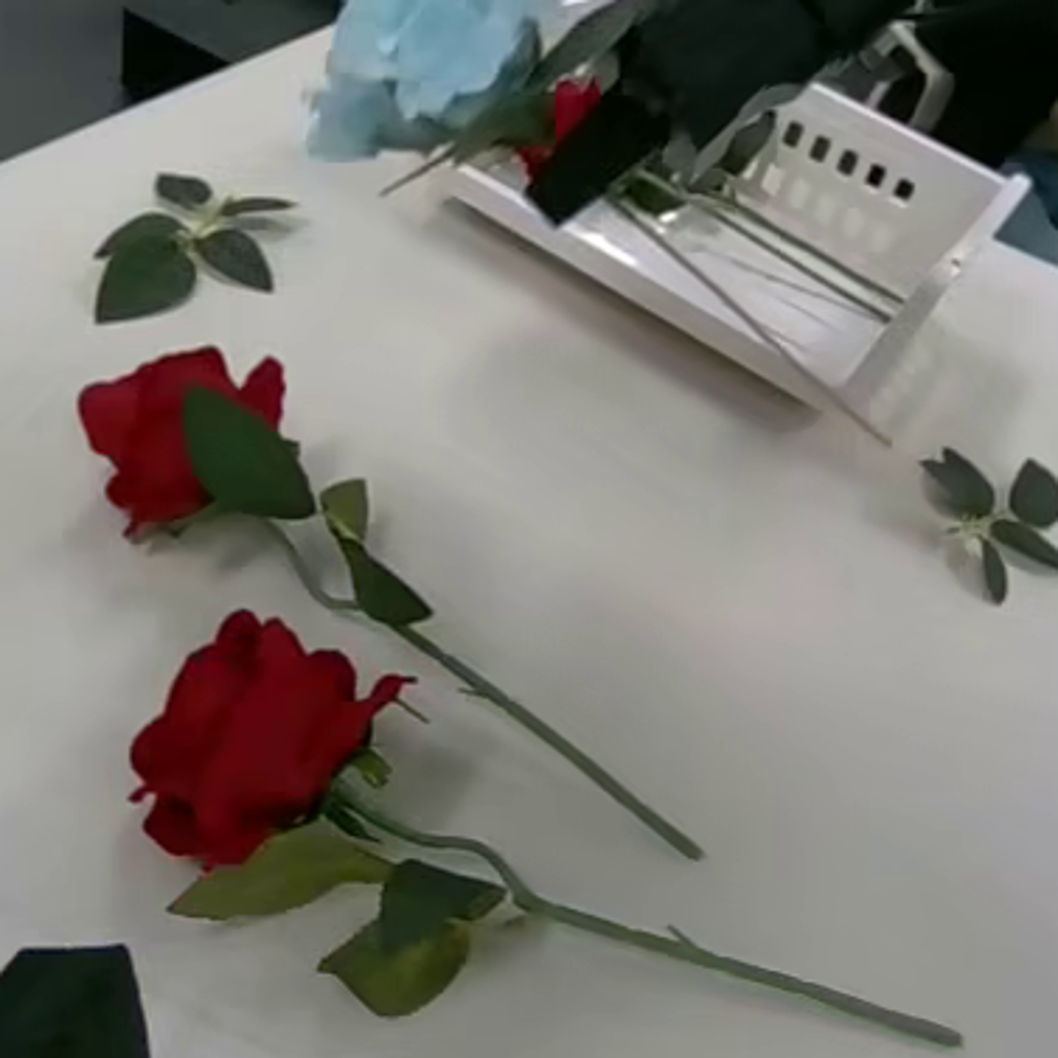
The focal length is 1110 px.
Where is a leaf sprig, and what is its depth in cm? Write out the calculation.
Location: (152, 259)
Opposite edges: (99, 248), (259, 248)
Span in pixels = 259 - 99 = 160 px
True span ≈ 8.7 cm
Depth = focal length · true span / span in pixels = 1110 · 8.7 / 160 = 60.4 cm
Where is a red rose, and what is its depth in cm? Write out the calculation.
Location: (251, 733)
Opposite edges: (173, 851), (309, 652)
Span in pixels = √((309 - 173)² + (851 - 652)²) = 241 px
True span ≈ 7.8 cm
Depth = focal length · true span / span in pixels = 1110 · 7.8 / 241 = 35.9 cm
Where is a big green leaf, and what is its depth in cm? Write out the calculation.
Location: (231, 453)
Opposite edges: (184, 414), (309, 518)
Span in pixels = √((309 - 184)² + (518 - 414)²) = 163 px
True span ≈ 6.6 cm
Depth = focal length · true span / span in pixels = 1110 · 6.6 / 163 = 44.9 cm
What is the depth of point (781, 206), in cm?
89.6
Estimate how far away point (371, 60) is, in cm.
42.2
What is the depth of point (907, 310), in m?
0.651
